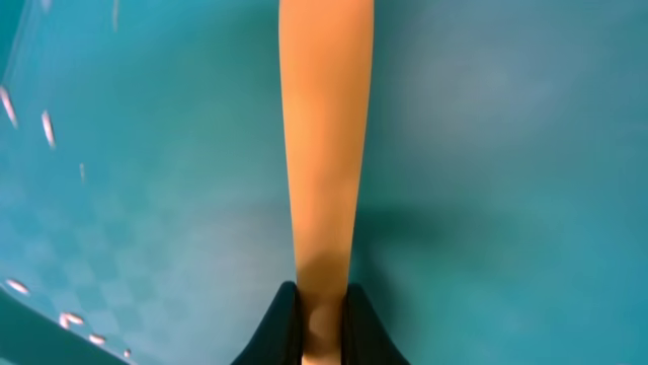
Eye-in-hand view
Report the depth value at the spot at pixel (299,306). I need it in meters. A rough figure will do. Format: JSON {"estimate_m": 0.09}
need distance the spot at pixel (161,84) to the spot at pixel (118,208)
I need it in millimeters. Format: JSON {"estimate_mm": 49}
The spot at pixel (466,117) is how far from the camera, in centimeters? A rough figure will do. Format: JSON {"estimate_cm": 10}
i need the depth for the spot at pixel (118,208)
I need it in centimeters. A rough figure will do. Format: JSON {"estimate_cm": 12}
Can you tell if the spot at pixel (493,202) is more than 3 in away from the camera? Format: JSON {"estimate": true}
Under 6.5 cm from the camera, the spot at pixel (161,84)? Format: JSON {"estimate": false}
